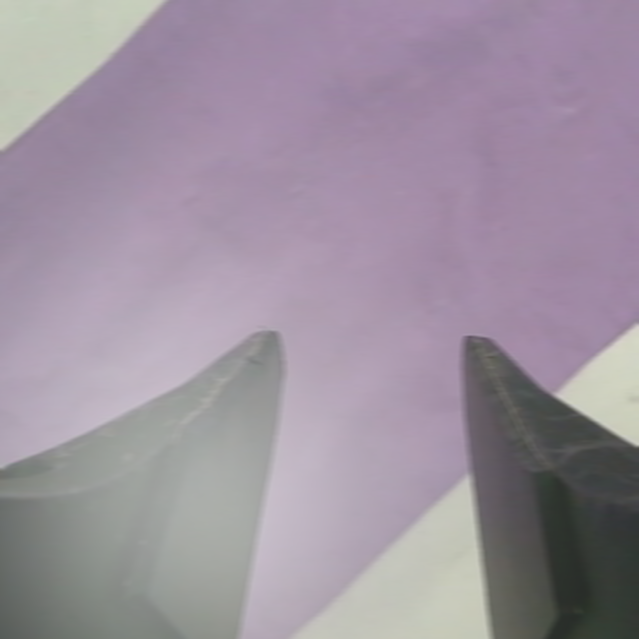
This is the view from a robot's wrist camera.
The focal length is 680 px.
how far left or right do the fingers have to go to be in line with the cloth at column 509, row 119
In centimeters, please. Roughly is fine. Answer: 5 cm to the right.
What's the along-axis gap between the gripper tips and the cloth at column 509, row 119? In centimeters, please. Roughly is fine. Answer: Approx. 11 cm.
